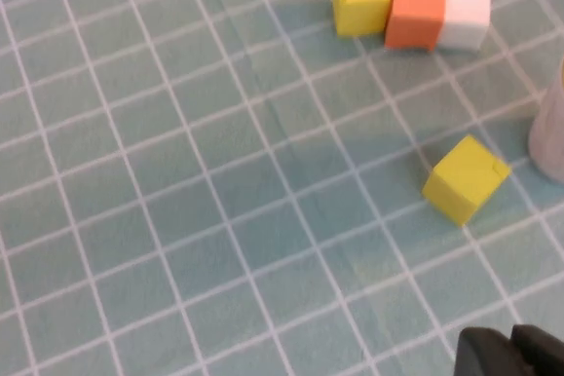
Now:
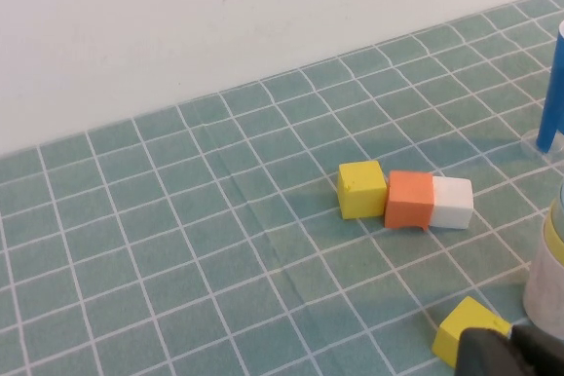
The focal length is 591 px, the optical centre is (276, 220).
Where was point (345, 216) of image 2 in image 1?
[340, 33]
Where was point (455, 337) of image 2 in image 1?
[449, 185]
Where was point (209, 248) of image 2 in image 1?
[183, 71]
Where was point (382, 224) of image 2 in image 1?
[382, 43]
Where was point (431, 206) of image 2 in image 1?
[440, 21]
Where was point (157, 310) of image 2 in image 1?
[126, 142]
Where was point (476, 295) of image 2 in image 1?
[478, 132]
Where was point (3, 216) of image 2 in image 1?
out of view
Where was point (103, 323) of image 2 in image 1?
[68, 156]
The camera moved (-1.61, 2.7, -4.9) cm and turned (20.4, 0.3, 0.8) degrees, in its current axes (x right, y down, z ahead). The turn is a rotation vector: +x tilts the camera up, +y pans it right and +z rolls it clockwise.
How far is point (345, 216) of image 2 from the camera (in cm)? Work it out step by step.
Match in image 1: (340, 33)
Lens distortion: small
Without the rotation = (340, 33) rotated by (-20.4, -0.3, -0.8) degrees = (333, 249)
Disparity in y = 249 - 216 = 33 px
Pixels from centre = 249 - 220 = 29 px
Depth = (focal length · move down - pixels from centre · move ahead) / disparity = (591 · 2.7 - 29 · (-4.9)) / 33 = (1595.7 - (-142.1)) / 33 = 1737.8 / 33 = 52.7 cm
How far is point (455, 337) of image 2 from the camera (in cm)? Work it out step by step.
Match in image 1: (449, 185)
Lens distortion: small
Without the rotation = (449, 185) rotated by (-20.4, -0.3, -0.8) degrees = (454, 398)
Disparity in y = 398 - 337 = 61 px
Pixels from centre = 398 - 220 = 178 px
Depth = (focal length · move down - pixels from centre · move ahead) / disparity = (591 · 2.7 - 178 · (-4.9)) / 61 = (1595.7 - (-872.2)) / 61 = 2467.9 / 61 = 40.5 cm
